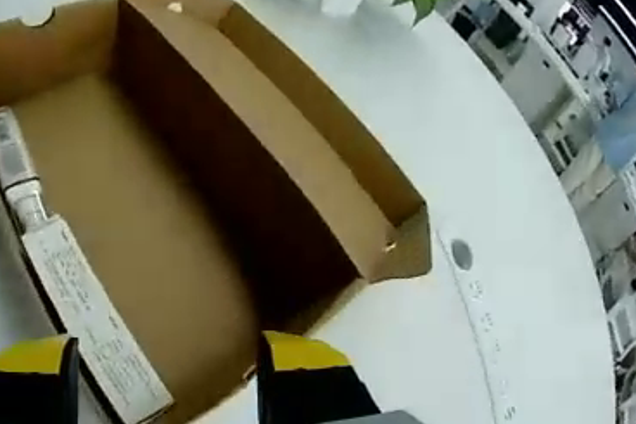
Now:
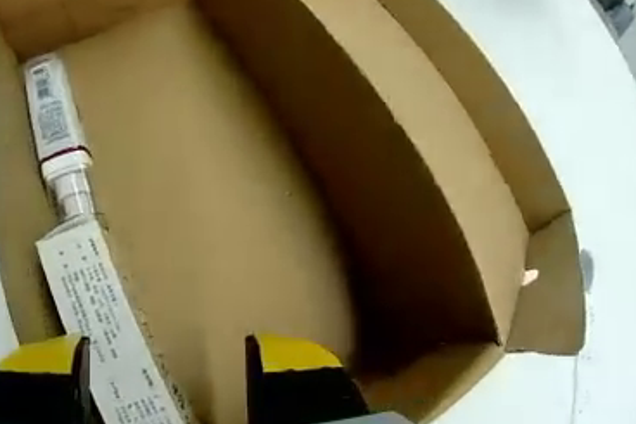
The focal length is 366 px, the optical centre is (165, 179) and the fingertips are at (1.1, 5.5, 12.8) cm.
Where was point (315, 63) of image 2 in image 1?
[206, 115]
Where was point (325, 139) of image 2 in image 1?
[217, 167]
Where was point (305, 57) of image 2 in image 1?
[201, 111]
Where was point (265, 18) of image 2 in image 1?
[171, 84]
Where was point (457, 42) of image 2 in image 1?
[320, 95]
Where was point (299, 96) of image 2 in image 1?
[196, 139]
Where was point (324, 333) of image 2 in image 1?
[227, 303]
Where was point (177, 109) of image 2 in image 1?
[104, 152]
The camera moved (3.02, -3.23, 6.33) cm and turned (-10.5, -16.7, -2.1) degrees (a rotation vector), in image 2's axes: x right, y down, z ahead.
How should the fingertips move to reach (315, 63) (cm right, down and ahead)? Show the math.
Match in image 1: (206, 115)
Lens distortion: too large to triangulate
Depth ≈ 15.7 cm
Right of the camera ≈ 7.1 cm
Down from the camera ≈ -5.5 cm
From the fingertips = (right, down, depth) - fingertips = (7.1, -5.5, 15.7) - (1.1, 5.5, 12.8) = (6.0, -11.0, 2.9) cm
Would the fingertips close on that exact spot? no
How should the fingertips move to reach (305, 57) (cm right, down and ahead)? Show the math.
Match in image 1: (201, 111)
Lens distortion: too large to triangulate
Depth ≈ 16.3 cm
Right of the camera ≈ 6.8 cm
Down from the camera ≈ -6.0 cm
From the fingertips = (right, down, depth) - fingertips = (6.8, -6.0, 16.3) - (1.1, 5.5, 12.8) = (5.7, -11.5, 3.5) cm
Would the fingertips close on that exact spot? no
